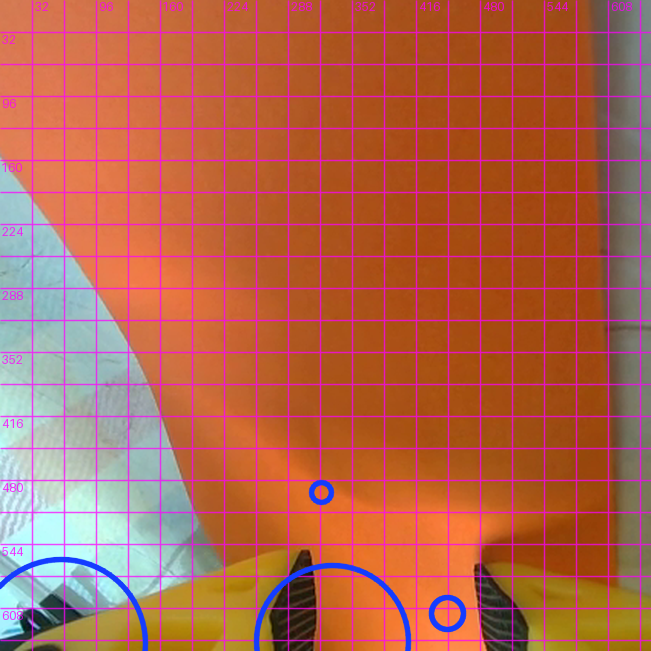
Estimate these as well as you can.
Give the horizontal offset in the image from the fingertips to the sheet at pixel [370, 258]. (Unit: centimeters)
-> Left: 0.4 cm
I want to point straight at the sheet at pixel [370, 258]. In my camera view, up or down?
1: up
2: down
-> 1
